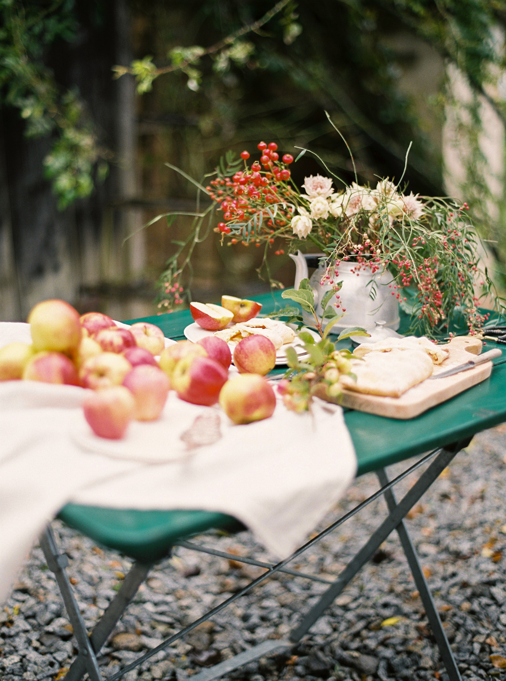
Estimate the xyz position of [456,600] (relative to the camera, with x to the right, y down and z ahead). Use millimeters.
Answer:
(693, 884, 1856)

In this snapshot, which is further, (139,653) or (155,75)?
(155,75)

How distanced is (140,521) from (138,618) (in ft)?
4.19

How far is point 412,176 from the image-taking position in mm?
3748

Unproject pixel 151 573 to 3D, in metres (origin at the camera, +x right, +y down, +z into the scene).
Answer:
(-0.37, 0.84, 1.97)

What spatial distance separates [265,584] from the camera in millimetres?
1935

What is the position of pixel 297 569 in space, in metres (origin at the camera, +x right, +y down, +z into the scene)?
(0.16, 0.83, 1.99)

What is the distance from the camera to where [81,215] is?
322cm

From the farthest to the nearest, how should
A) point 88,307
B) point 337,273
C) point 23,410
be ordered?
point 88,307 > point 337,273 > point 23,410

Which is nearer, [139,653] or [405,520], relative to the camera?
[139,653]

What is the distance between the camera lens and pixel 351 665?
161 cm

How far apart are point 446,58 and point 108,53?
2243 millimetres

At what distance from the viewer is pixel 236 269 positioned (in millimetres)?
4102

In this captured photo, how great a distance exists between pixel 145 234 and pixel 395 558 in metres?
2.59

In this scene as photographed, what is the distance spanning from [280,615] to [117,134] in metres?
2.72

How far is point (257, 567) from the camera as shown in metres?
2.04

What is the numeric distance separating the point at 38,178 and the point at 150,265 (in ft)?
3.08

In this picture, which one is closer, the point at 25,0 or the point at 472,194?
the point at 25,0

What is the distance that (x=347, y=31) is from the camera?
3.56 metres

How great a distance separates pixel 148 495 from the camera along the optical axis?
0.72 meters

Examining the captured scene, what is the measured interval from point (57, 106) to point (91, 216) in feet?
2.02

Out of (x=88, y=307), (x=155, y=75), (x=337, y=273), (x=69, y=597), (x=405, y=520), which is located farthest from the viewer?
(x=88, y=307)

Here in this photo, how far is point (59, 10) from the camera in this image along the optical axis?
289cm
